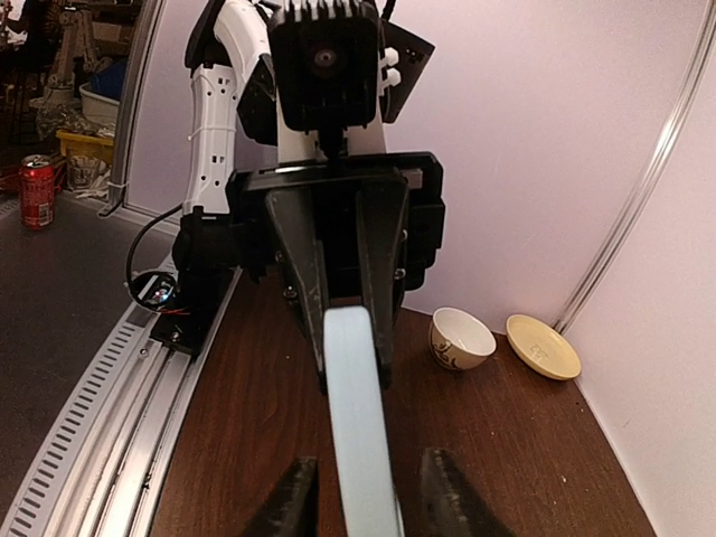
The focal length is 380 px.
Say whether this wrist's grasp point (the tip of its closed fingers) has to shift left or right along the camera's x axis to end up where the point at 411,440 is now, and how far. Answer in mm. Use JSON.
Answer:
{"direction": "right", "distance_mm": 59}

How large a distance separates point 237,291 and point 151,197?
0.893 ft

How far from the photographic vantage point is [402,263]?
6.88 inches

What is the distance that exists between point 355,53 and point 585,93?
0.69 metres

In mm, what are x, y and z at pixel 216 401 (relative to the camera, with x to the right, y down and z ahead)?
(-166, 153, 390)

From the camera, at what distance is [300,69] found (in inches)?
4.45

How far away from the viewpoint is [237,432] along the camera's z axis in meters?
0.37

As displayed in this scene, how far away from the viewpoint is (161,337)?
0.42 m

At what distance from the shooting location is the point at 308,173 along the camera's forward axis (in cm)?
15.8

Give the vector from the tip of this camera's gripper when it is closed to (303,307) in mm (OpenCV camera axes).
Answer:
(-21, -41, 33)

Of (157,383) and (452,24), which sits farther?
(452,24)

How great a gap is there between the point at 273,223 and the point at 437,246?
90 mm

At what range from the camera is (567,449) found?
51.3 centimetres

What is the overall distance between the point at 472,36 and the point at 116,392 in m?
0.72

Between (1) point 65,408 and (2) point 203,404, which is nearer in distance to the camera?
(1) point 65,408

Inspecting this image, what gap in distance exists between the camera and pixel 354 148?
172mm

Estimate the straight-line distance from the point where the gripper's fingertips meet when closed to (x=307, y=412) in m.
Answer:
0.36

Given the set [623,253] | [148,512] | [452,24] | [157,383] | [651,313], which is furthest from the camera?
[623,253]

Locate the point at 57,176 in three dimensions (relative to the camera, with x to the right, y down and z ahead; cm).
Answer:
(-62.6, -18.3, 58.9)

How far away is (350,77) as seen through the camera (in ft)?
0.39

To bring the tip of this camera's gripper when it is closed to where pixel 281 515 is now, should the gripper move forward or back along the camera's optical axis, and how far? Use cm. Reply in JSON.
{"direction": "back", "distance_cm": 3.0}

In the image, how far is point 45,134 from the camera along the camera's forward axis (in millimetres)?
633

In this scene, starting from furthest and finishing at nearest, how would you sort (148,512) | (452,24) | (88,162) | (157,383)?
(88,162)
(452,24)
(157,383)
(148,512)

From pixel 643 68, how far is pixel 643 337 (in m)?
0.55

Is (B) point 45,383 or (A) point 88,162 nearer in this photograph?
(B) point 45,383

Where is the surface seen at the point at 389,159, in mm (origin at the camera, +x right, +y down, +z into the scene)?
(12, -49, 171)

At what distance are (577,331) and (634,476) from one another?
0.37 metres
